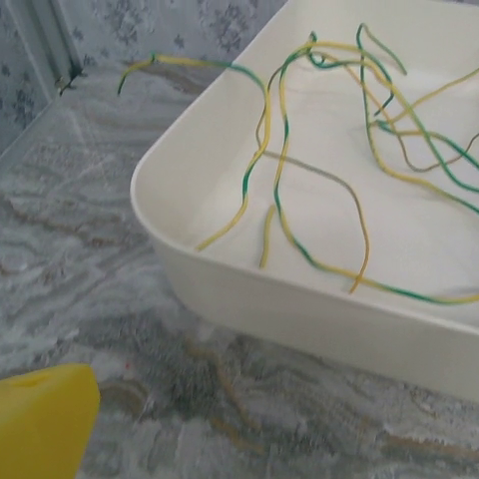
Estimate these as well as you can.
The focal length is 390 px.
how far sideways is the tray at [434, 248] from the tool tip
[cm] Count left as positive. -9.5
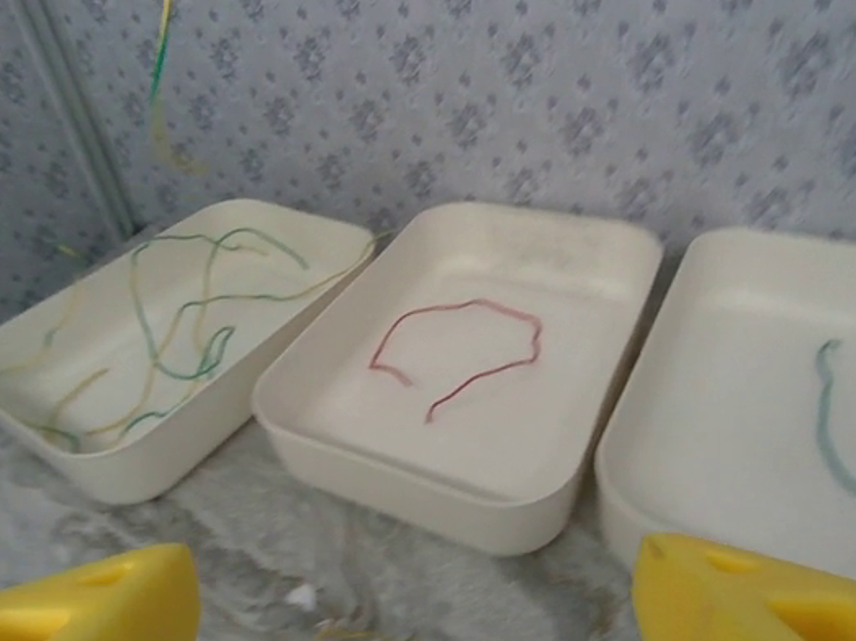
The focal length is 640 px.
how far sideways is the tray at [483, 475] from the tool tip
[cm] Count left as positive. -5.9
